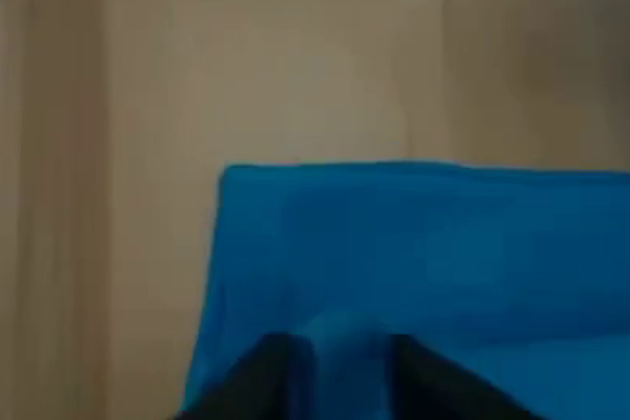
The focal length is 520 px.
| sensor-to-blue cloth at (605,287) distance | 15.5 cm |
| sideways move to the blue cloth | right 8.1 cm |
